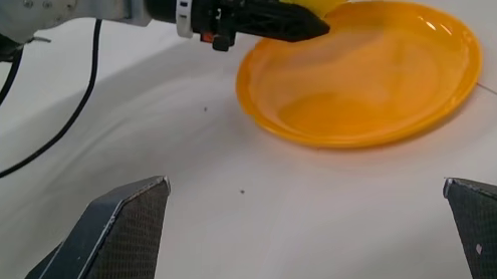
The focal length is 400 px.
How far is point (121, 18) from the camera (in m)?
0.301
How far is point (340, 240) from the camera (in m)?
0.233
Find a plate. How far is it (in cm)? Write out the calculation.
Pixel: (375, 71)
Endpoints: (237, 74), (480, 74)
Span in the image = 480 - 237 = 243 px
Physical span ≈ 18.5 cm
Depth = focal length * physical span / span in the image = 400 * 18.5 / 243 = 30.5 cm
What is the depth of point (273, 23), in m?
0.295
